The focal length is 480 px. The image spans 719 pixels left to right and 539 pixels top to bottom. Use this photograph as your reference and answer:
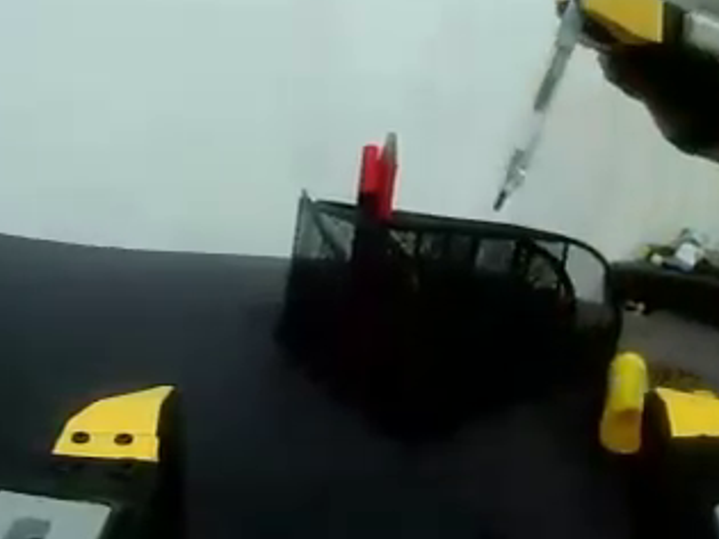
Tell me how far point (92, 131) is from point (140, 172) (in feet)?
0.242

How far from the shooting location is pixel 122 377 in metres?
0.227

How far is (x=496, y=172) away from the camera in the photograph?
2.753 ft

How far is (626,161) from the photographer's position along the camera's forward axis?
3.769 feet

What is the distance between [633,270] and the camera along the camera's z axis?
47.81 inches

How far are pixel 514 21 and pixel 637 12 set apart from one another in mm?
691

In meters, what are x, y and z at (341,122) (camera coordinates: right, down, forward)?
(-0.027, -0.198, 0.635)

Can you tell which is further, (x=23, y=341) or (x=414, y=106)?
(x=414, y=106)

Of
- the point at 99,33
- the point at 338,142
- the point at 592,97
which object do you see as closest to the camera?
the point at 99,33

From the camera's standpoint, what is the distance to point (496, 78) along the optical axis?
0.783m

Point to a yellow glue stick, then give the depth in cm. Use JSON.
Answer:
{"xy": [624, 403], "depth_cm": 22.4}

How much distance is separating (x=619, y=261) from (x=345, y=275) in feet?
4.023

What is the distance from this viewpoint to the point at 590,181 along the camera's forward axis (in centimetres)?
104.5

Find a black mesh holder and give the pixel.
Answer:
(437,286)

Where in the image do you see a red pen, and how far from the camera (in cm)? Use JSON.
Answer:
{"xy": [380, 179], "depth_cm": 26.2}

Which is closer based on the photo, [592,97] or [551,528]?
[551,528]

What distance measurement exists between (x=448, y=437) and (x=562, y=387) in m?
0.124

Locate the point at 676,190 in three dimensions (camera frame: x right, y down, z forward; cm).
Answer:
(111.5, -24.0, 142.6)

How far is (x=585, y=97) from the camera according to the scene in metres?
0.962

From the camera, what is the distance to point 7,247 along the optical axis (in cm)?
37.5

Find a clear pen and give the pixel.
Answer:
(539, 103)
